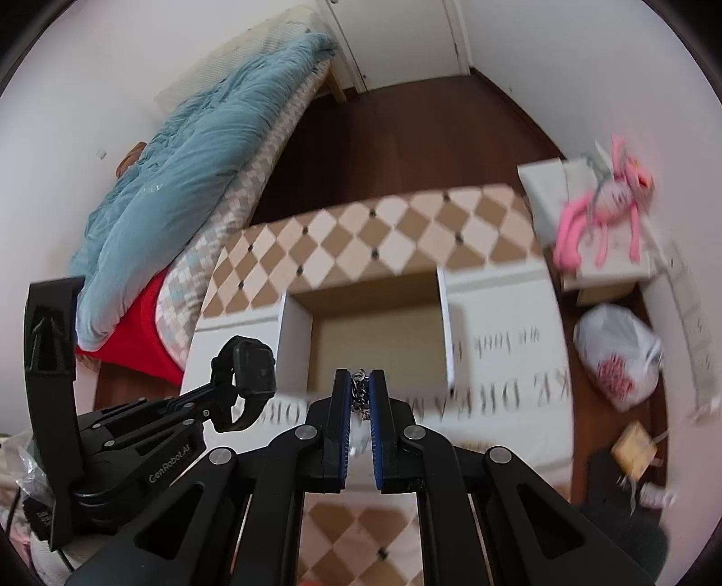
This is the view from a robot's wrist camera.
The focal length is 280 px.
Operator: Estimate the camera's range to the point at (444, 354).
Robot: The point at (444, 354) sits about 11.6 in away.
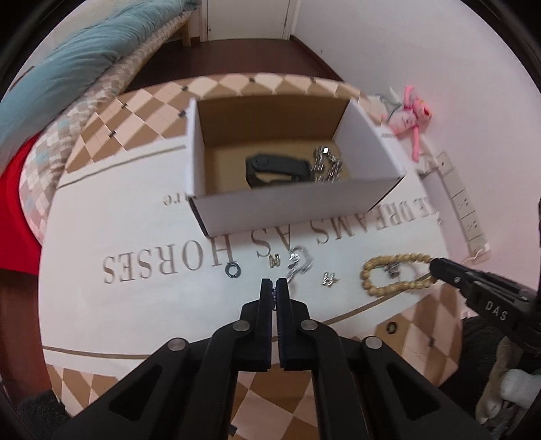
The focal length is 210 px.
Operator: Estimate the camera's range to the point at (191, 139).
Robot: The point at (191, 139) sits about 5.5 in away.
